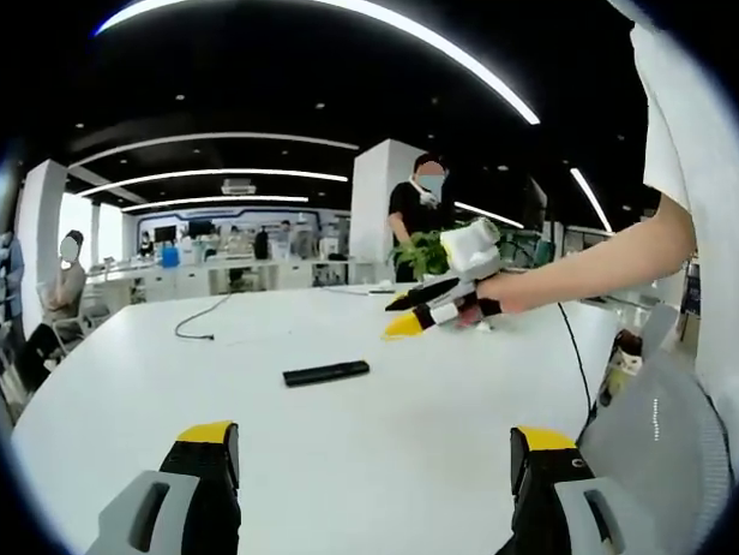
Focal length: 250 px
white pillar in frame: Yes
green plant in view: Yes
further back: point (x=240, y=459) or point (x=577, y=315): Point (x=577, y=315)
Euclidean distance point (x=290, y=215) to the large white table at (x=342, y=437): 5.00 metres
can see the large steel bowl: No
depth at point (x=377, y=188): 3.15 metres
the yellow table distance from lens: No yellow table in view
